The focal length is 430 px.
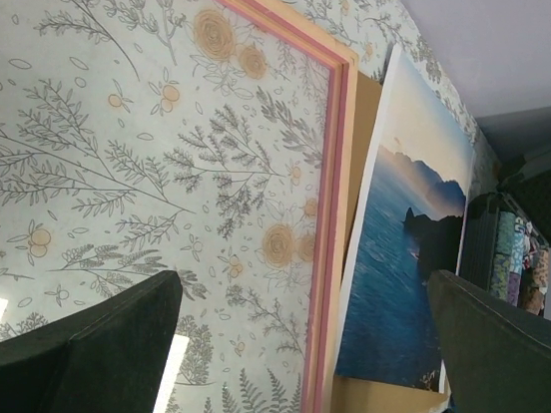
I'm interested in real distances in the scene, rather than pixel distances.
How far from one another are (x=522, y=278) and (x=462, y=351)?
71.2cm

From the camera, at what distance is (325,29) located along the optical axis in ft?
1.444

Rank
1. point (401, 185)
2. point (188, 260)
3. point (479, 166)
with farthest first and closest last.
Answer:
point (479, 166), point (401, 185), point (188, 260)

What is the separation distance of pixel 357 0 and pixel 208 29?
0.220 meters

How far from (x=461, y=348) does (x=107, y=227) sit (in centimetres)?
23.5

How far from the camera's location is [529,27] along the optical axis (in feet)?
1.702

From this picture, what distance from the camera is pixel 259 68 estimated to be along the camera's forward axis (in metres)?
0.376

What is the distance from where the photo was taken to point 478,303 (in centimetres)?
10.2

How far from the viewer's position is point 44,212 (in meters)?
0.260

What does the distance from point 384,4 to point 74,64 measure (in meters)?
0.388

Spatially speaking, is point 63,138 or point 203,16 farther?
point 203,16

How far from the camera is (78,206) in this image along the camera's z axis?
0.895ft

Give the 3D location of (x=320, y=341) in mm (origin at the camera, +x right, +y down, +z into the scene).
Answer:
(45, 133, 416)

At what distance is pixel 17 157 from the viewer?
0.825 ft

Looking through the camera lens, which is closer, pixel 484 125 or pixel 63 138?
pixel 63 138

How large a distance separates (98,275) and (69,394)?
0.211 meters

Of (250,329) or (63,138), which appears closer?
(63,138)

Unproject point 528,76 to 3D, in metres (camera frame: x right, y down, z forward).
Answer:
(0.365, -0.188, 0.592)

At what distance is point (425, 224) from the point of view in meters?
0.573

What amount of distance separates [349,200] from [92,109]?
0.876ft

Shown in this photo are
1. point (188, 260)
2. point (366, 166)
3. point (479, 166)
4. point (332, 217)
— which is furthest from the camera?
point (479, 166)

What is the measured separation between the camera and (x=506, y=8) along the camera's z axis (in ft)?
1.657

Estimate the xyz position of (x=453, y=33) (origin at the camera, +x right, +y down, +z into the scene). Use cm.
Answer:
(24.2, -23.5, 56.9)
